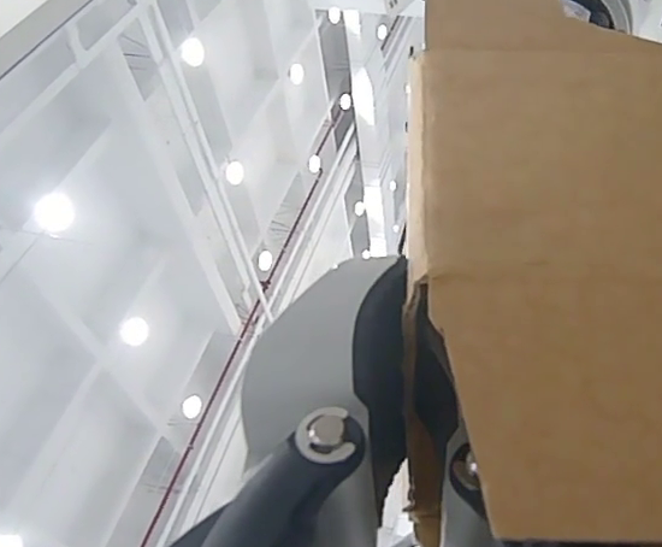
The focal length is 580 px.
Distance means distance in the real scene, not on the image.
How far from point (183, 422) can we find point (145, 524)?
1238mm

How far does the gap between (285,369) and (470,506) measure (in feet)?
0.125

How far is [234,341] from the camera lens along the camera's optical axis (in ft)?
25.809

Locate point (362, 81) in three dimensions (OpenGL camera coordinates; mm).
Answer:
(468, 2750, -8445)

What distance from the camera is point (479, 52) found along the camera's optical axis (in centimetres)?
13.9

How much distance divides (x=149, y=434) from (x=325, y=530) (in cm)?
720.6

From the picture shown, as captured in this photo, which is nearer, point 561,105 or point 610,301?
point 610,301

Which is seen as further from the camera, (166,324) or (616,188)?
(166,324)

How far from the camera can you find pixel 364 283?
0.368 ft

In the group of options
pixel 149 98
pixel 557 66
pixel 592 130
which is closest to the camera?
pixel 592 130

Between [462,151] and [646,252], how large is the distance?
3.9 centimetres

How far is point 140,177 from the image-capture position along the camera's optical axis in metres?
6.272

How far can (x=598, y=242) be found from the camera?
88mm

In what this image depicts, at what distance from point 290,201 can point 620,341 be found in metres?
8.795

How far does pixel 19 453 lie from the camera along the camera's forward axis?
17.253 feet

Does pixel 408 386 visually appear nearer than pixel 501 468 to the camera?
No

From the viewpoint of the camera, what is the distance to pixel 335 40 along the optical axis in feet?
29.049

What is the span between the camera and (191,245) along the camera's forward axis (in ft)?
22.862

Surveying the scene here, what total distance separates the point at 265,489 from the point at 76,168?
601.2 cm

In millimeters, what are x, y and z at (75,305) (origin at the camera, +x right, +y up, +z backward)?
(-2407, -308, -5722)

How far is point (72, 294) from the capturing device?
5.693m

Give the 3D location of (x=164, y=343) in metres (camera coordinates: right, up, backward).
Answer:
(-1.908, -0.817, -6.860)

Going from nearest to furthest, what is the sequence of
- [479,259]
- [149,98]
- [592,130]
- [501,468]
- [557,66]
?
[501,468] < [479,259] < [592,130] < [557,66] < [149,98]
